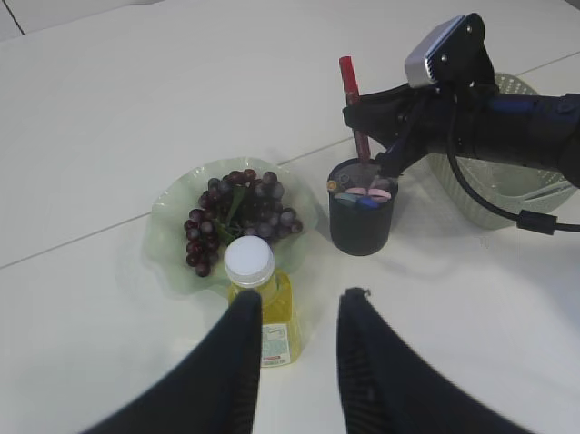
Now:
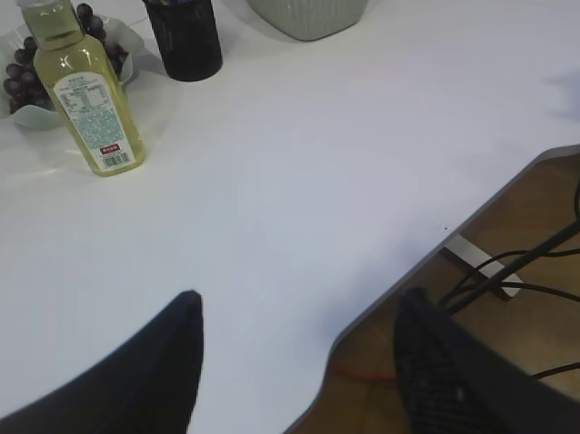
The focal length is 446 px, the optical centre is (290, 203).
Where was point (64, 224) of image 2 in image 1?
hidden
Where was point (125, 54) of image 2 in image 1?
[299, 224]
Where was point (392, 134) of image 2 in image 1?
[566, 407]
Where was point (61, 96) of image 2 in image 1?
hidden
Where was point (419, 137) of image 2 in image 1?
out of view
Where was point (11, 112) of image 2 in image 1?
[187, 261]
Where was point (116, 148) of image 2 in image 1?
[277, 357]
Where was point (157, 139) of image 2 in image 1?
[313, 330]
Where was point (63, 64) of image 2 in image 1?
hidden
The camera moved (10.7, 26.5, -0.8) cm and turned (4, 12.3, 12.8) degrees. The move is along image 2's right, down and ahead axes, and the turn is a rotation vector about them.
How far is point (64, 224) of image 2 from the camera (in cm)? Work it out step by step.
Match in image 1: hidden, so can't triangulate
Depth by eye ≈ 45.0 cm
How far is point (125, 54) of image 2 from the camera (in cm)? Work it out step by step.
Match in image 1: (299, 224)
Lens distortion: small
With the camera's turn undone = (299, 224) rotated by (-4, -12.3, -12.8) degrees = (211, 264)
Disparity in y = 264 - 54 = 210 px
Pixels from centre = 264 - 203 = 61 px
Depth = (focal length · move down - pixels from centre · move ahead) / disparity = (446 · 26.5 - 61 · (-0.8)) / 210 = (11819 - (-48.8)) / 210 = 11867.8 / 210 = 56.5 cm
